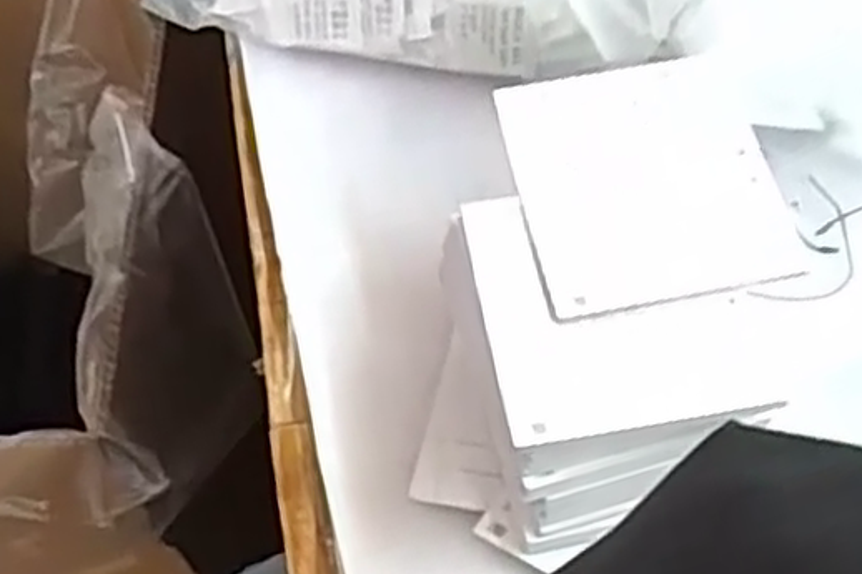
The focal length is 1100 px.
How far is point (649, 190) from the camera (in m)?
0.395
